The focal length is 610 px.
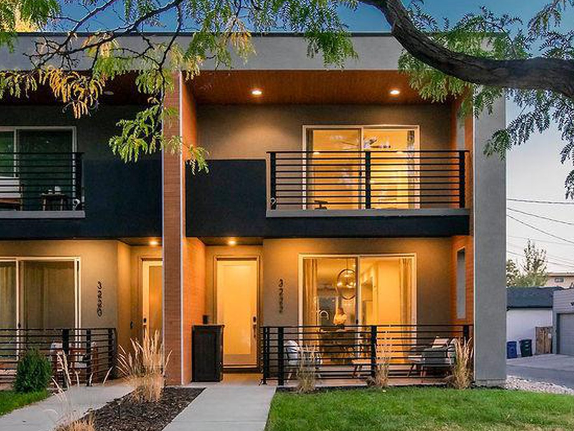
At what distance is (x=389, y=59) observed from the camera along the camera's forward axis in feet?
35.4

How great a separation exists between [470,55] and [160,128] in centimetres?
712

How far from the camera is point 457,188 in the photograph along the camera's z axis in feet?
38.4

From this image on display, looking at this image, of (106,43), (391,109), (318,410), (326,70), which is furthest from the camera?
(391,109)

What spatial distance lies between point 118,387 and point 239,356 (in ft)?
10.7

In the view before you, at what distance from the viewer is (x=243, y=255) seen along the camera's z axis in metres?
13.2

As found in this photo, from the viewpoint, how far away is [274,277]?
41.0 ft

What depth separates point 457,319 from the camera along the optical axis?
11.9m

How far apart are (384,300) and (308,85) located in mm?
4578

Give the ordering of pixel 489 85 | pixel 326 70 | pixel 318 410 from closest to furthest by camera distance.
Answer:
pixel 489 85, pixel 318 410, pixel 326 70

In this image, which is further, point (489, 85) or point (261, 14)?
point (261, 14)

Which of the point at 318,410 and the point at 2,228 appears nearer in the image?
the point at 318,410

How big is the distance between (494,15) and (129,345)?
9821mm

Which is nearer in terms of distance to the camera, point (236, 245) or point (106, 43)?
point (106, 43)

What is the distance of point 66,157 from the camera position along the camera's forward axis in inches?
495

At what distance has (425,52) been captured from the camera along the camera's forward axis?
4.63 metres

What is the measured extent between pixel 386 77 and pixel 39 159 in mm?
7173

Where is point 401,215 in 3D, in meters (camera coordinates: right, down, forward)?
(2.08, 0.01, 11.12)

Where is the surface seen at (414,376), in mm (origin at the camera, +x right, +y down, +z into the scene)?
(2312, 2914, 11074)

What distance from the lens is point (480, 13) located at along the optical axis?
5851 millimetres

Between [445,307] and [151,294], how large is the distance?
20.8 ft

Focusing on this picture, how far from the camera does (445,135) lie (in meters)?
12.6

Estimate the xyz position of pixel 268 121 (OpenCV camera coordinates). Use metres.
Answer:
(-0.39, -1.95, 12.68)
